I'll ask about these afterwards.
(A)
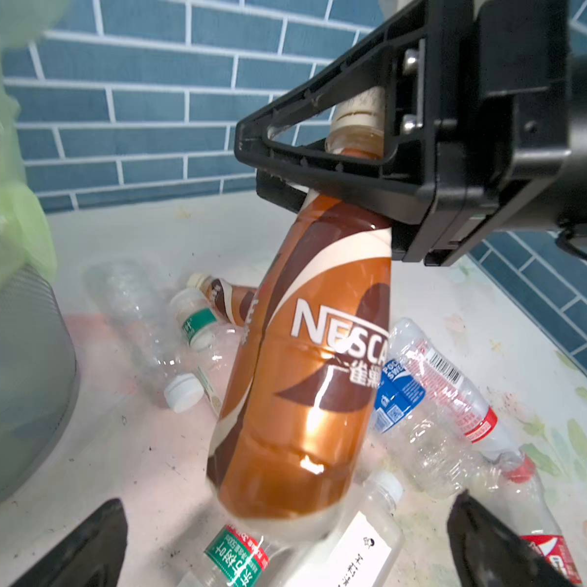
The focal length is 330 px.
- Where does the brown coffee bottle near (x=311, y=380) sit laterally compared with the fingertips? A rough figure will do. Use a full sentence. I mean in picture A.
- The lateral move that lines the hand up with the brown coffee bottle near (x=311, y=380) is 0.01 m to the right.
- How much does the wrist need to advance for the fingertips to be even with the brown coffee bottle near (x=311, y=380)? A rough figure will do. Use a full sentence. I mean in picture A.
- The remaining forward travel before the fingers are even with the brown coffee bottle near (x=311, y=380) is 0.03 m.
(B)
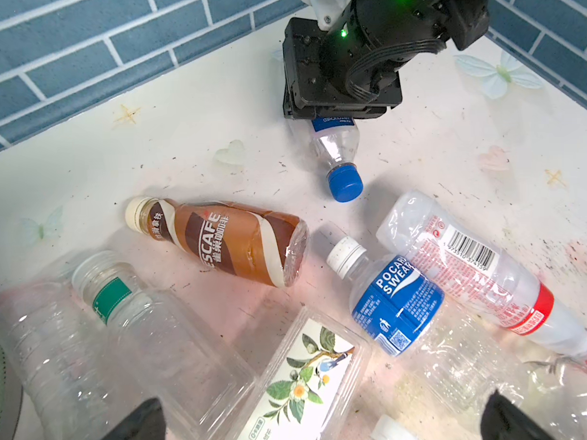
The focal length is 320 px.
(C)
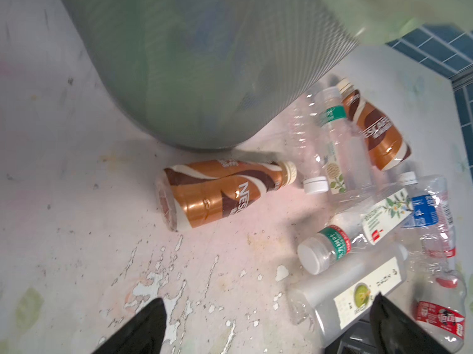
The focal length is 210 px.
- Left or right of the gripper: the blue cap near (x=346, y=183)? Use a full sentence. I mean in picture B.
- The side of the gripper that the blue cap near (x=346, y=183) is on is the right.
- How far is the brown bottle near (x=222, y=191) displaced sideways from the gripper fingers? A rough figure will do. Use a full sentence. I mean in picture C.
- Measured left/right from the fingertips, the brown bottle near (x=222, y=191) sits 0.04 m to the left.
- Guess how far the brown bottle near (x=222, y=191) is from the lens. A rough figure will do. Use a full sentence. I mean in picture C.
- The z-distance from the camera to the brown bottle near (x=222, y=191) is 0.20 m.
